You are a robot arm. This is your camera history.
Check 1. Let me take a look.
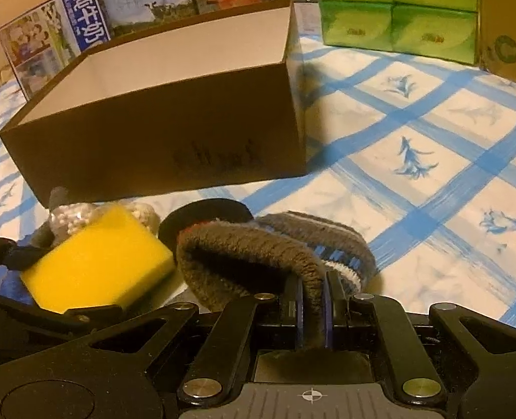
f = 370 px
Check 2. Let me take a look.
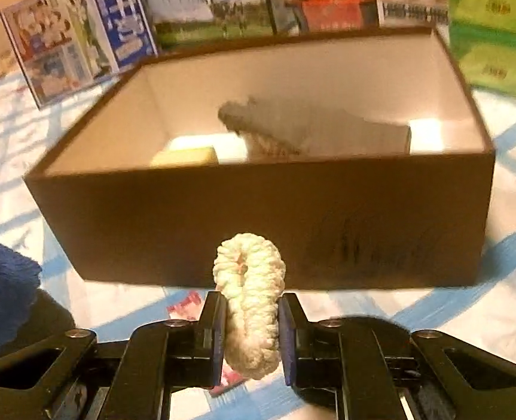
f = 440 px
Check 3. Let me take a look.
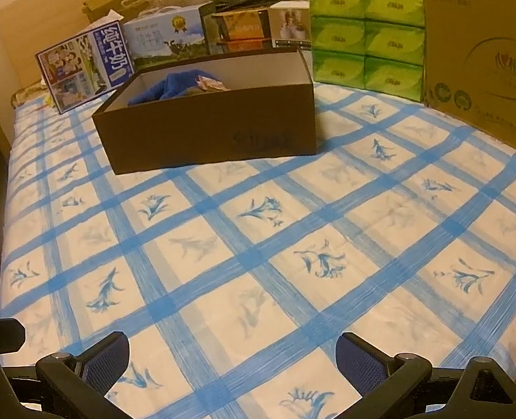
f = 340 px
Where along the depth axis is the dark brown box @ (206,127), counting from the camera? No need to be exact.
around 507 mm
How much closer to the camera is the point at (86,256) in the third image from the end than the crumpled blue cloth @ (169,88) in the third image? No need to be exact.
364 mm
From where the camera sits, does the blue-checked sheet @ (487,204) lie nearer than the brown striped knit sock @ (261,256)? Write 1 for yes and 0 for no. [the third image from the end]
0
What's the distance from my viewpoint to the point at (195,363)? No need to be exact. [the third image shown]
around 287 mm
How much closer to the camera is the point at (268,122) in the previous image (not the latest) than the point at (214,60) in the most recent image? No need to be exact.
261 mm
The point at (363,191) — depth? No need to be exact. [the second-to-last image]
around 265 mm
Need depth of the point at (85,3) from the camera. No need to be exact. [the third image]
around 1307 mm
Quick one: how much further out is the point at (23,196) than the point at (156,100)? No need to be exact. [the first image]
around 159 mm
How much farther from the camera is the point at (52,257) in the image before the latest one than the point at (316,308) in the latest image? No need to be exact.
113 mm
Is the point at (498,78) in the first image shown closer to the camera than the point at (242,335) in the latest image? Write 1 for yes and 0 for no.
0
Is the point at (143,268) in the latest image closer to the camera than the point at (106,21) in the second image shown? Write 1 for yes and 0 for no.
1
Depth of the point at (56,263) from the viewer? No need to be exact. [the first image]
around 254 mm
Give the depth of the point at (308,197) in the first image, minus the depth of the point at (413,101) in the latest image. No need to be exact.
-335 mm
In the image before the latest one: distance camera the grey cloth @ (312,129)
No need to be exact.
around 421 mm
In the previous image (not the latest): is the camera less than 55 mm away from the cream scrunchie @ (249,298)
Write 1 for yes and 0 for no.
0
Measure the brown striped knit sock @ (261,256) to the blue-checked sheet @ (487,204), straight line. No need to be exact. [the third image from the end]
around 233 mm
